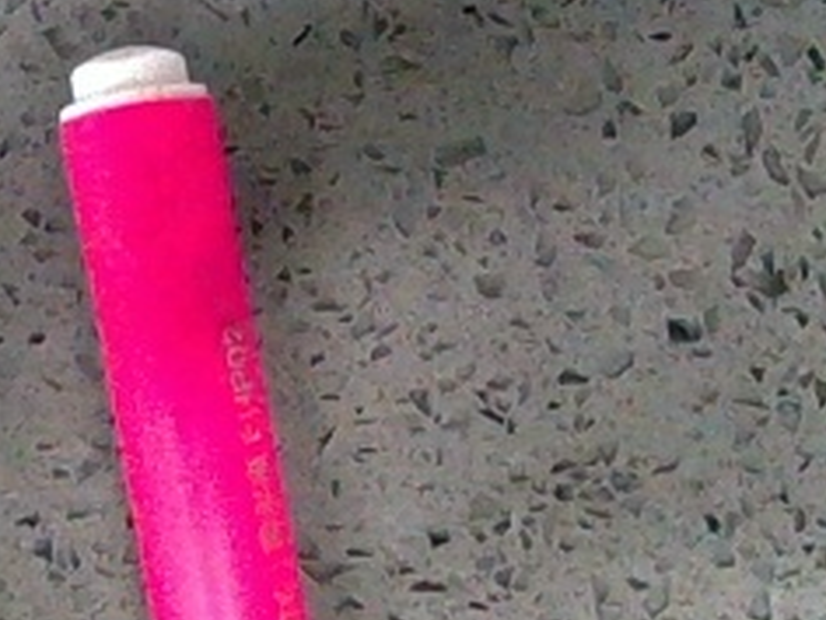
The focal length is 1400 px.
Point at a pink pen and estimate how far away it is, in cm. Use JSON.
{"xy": [138, 131], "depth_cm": 13.2}
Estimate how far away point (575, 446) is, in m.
0.14
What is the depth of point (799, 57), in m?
0.14
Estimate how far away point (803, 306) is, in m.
0.14
